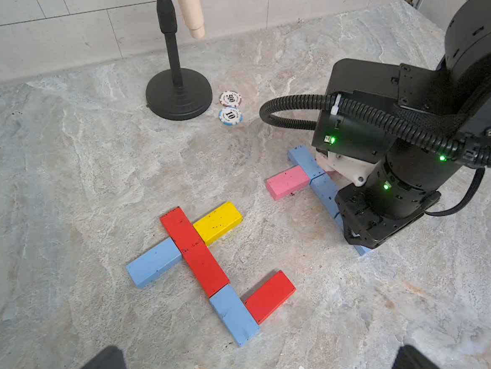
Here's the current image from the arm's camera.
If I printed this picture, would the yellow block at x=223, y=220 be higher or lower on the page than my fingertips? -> Higher
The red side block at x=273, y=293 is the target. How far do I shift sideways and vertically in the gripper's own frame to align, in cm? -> Right 1.5 cm, then down 16.3 cm
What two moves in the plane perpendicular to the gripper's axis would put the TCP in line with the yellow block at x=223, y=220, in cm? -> Left 5.0 cm, then down 11.2 cm
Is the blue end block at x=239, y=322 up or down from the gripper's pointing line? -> Down
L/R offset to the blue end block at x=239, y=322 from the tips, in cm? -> Left 2.3 cm
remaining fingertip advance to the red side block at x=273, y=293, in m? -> 0.187 m
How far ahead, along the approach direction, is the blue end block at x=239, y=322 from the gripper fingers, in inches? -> 6.3 in
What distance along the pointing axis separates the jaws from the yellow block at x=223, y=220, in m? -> 0.260 m
